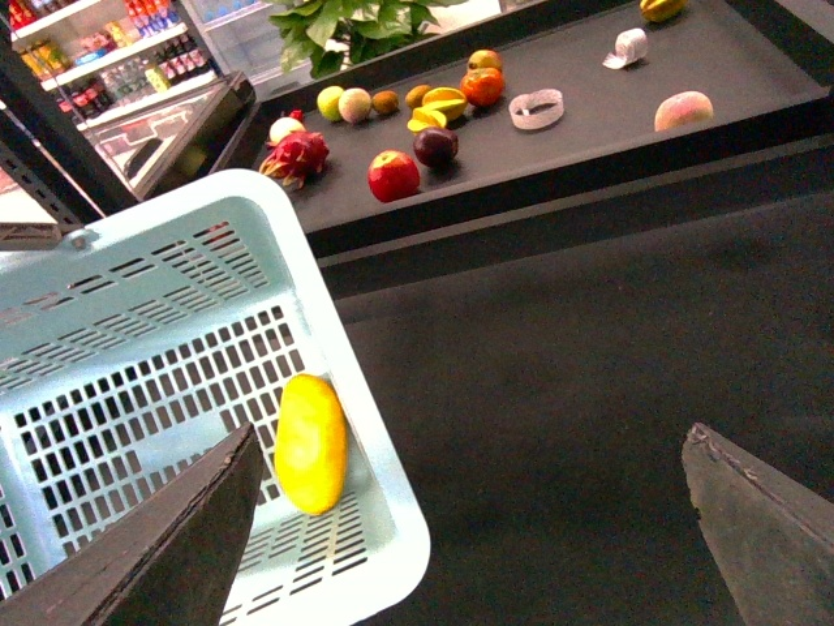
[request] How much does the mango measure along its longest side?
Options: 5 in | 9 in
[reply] 5 in
